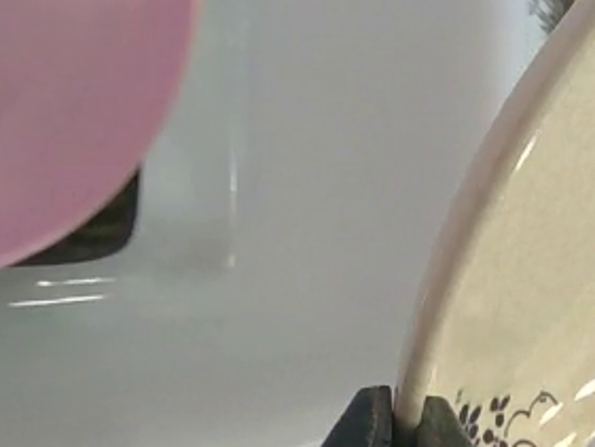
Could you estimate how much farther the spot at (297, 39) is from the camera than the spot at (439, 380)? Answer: About 186 mm
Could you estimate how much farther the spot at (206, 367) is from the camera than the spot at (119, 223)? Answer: About 70 mm
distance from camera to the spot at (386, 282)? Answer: About 317 mm
